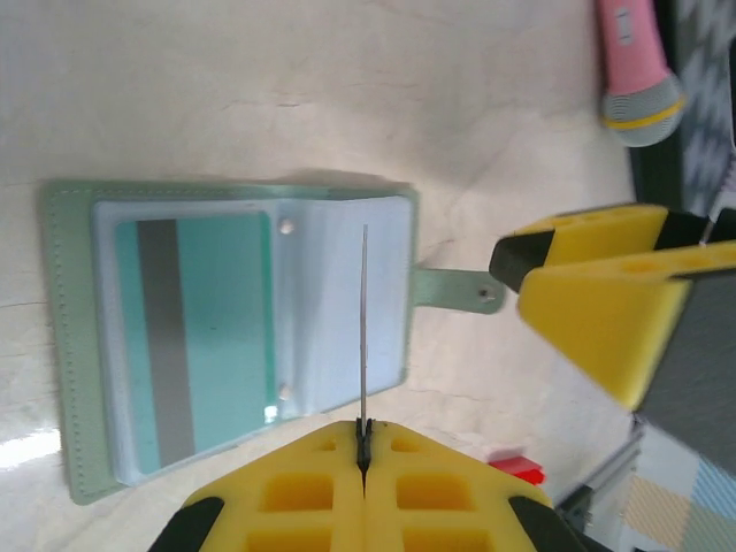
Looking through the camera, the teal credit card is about 5.9 in away.
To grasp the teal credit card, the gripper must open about 2.1 in.
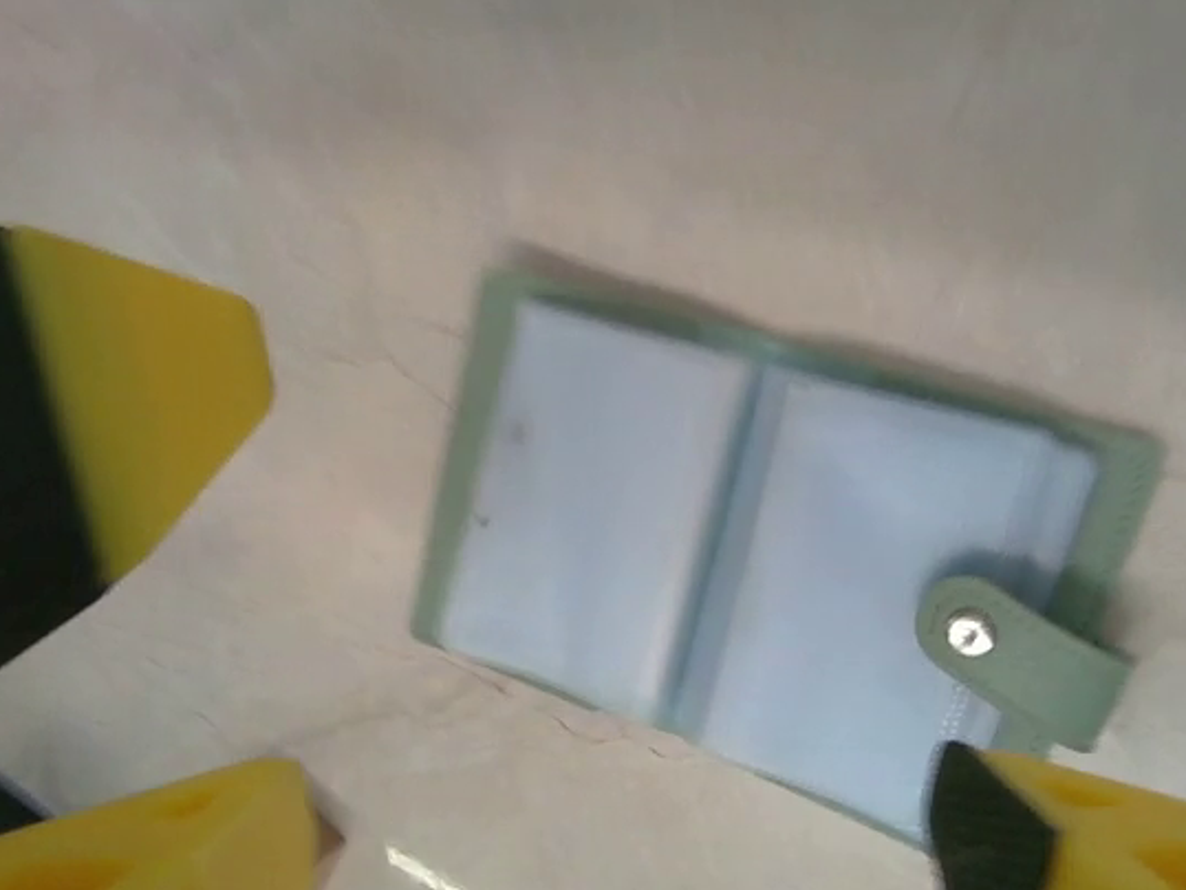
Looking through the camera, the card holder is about 8.0 in away.
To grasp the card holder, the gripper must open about 4.0 in.
